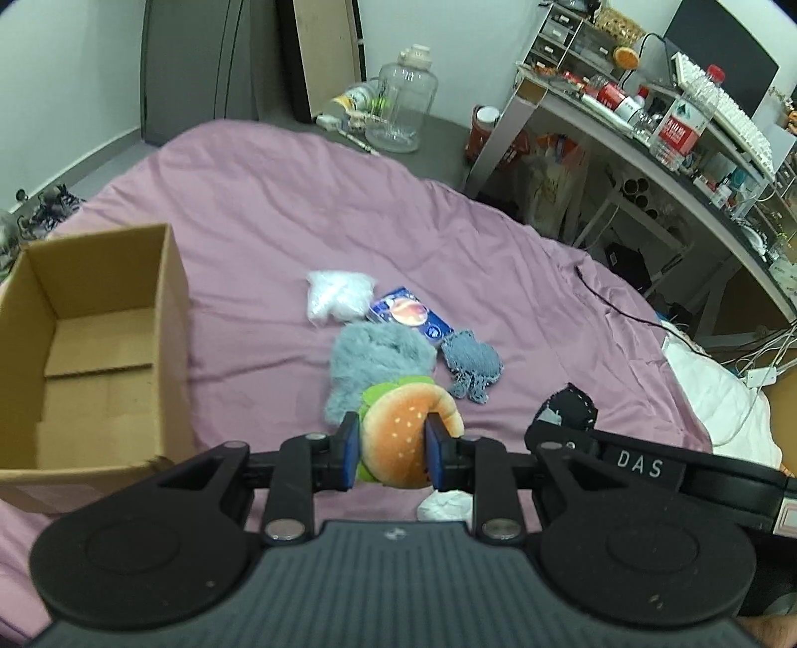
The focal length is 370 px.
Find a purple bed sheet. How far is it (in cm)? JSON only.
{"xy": [279, 240], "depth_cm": 39.9}
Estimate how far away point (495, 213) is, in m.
0.54
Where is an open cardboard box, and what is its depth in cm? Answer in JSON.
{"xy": [95, 319], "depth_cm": 26.8}
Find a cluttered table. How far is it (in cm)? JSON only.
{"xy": [623, 130], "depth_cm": 43.5}
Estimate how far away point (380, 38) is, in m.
0.79
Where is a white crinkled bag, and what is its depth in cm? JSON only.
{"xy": [336, 297], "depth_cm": 34.0}
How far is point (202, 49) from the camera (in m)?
0.89
